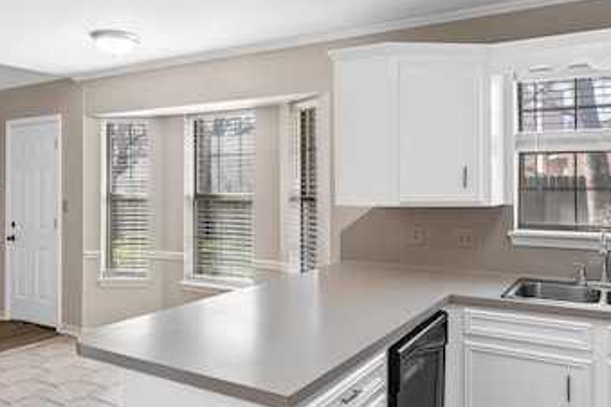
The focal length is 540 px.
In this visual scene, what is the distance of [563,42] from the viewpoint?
2669 millimetres

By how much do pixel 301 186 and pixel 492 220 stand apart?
1.64 metres

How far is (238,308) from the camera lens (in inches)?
93.5

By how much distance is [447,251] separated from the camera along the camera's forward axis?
3.33 meters

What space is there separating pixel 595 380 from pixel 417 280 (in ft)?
3.33

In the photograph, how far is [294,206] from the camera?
4.37 meters

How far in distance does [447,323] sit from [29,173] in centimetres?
498

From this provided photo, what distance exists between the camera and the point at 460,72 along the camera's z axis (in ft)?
9.48

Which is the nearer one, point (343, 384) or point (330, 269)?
point (343, 384)

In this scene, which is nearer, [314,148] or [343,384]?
[343,384]

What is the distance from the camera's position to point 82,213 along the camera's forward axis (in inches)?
213

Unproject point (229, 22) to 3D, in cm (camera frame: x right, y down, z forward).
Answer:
(-50, -121, 354)

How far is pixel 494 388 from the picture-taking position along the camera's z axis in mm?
2526

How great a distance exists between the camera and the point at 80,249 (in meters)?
5.41

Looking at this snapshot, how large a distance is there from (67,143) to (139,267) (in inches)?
57.6

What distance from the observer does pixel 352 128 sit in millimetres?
3131

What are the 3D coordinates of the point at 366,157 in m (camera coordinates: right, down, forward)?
(0.36, -0.27, 3.09)

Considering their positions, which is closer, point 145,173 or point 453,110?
point 453,110

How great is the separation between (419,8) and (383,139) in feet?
2.88

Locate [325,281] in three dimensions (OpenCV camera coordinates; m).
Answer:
(0.12, 0.43, 3.02)

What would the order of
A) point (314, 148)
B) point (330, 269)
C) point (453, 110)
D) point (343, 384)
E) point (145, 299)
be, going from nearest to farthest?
point (343, 384)
point (453, 110)
point (330, 269)
point (314, 148)
point (145, 299)

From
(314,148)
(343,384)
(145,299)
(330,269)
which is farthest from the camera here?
(145,299)

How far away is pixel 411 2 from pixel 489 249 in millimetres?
1542
